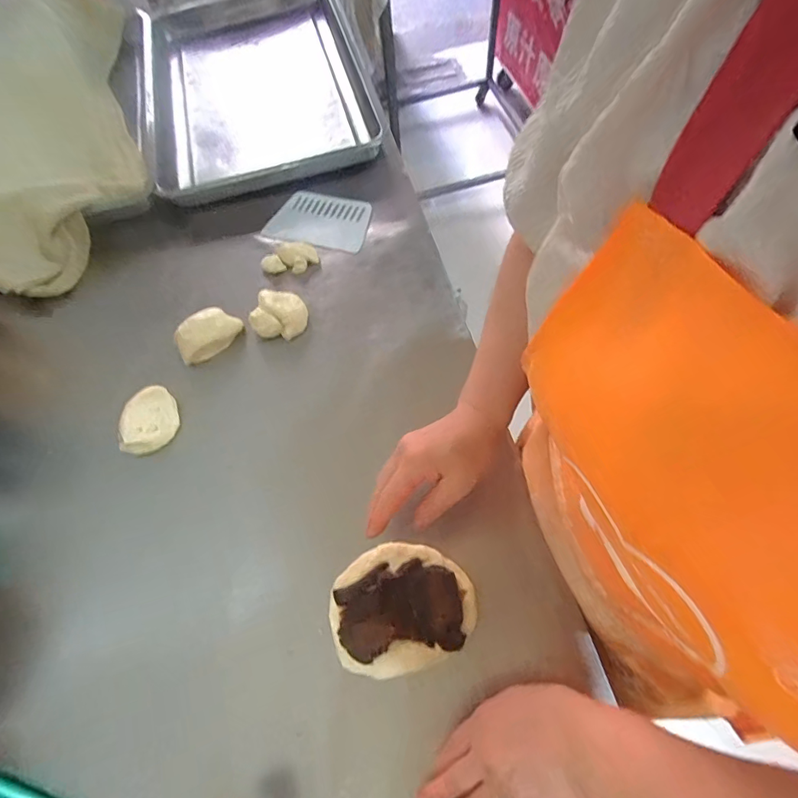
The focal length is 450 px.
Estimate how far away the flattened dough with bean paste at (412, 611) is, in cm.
45.7
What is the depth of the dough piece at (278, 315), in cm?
62.0
